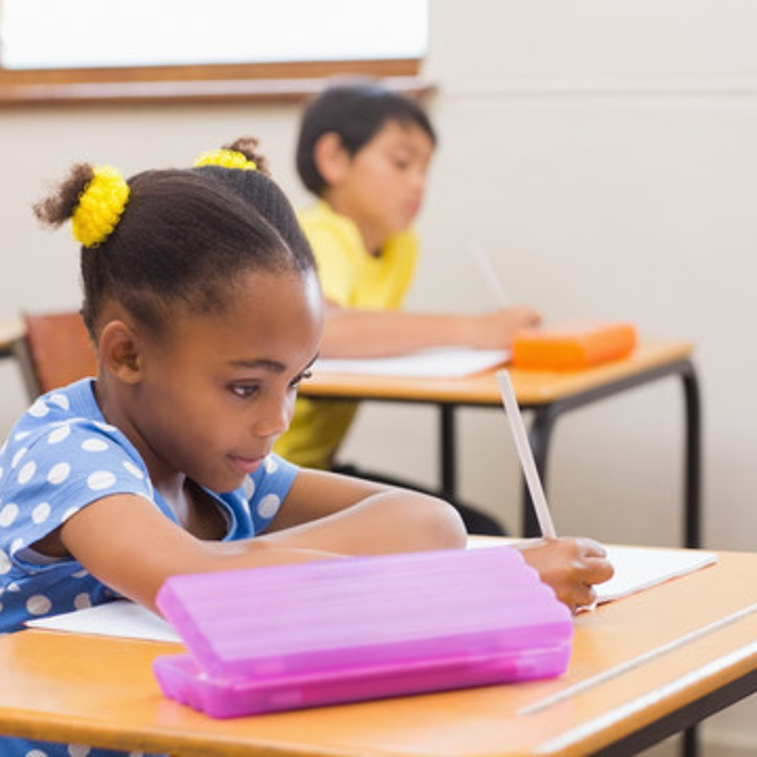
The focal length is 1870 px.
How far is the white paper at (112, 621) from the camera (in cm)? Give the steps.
Edges: (27, 622), (179, 637)
Actual size ≈ 10.6 cm
Apparent size = √((179 - 27)² + (637 - 622)²) = 153 px
Distance = focal length × actual size / apparent size = 1870 × 10.6 / 153 = 129.6 cm
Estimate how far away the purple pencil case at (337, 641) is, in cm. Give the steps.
Edges: (153, 662), (574, 620)
Actual size ≈ 24.0 cm
Apparent size = √((574 - 153)² + (662 - 620)²) = 423 px
Distance = focal length × actual size / apparent size = 1870 × 24.0 / 423 = 106.1 cm
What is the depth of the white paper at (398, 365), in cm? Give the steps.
Edges: (314, 363), (506, 362)
Actual size ≈ 28.6 cm
Apparent size = √((506 - 314)² + (363 - 362)²) = 192 px
Distance = focal length × actual size / apparent size = 1870 × 28.6 / 192 = 278.6 cm
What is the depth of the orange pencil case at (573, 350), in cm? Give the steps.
Edges: (510, 354), (637, 343)
Actual size ≈ 18.7 cm
Apparent size = √((637 - 510)² + (354 - 343)²) = 127 px
Distance = focal length × actual size / apparent size = 1870 × 18.7 / 127 = 275.3 cm
